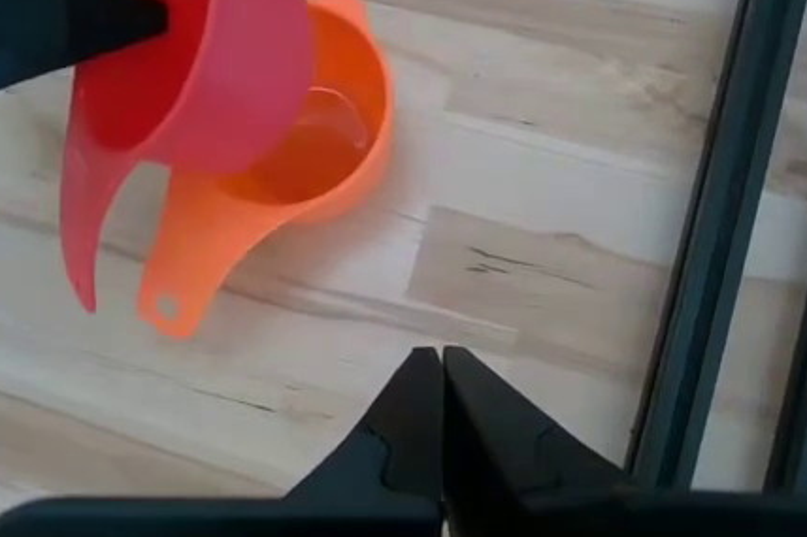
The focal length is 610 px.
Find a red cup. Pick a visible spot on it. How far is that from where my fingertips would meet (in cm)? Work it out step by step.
Where the fingertips would meet: pixel (435, 376), depth: about 10.9 cm
Red cup: pixel (172, 68), depth: about 18.9 cm
Ahead = object depth - fingertip depth = 18.9 - 10.9 = 8.0 cm
Right of the fingertips: about -7.4 cm
Down from the fingertips: about -8.2 cm
Straight-line distance = sqrt(ahead^2 + right^2 + down^2) = sqrt(8.0^2 + (-7.4)^2 + (-8.2)^2) = 13.6 cm
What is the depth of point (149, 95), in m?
0.190
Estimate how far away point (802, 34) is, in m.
0.270
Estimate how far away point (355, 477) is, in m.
0.062
